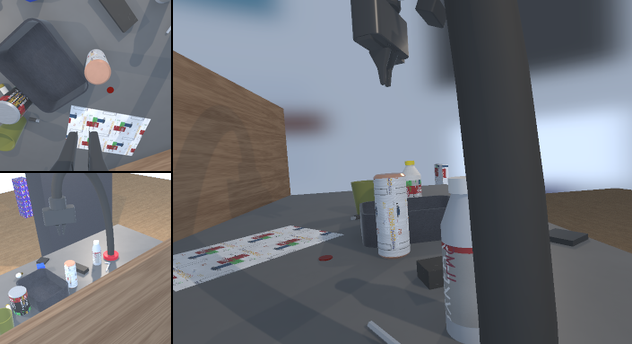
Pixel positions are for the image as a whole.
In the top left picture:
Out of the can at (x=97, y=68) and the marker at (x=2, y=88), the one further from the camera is the marker.
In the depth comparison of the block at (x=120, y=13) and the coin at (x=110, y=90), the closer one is the block.
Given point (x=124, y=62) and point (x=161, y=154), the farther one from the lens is point (x=161, y=154).
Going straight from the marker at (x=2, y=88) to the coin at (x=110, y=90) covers 34 centimetres.
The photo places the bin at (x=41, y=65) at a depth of 38 centimetres.
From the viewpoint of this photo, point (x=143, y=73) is 37 centimetres away.
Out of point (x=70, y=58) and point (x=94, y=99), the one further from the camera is point (x=94, y=99).
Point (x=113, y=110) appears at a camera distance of 43 centimetres.
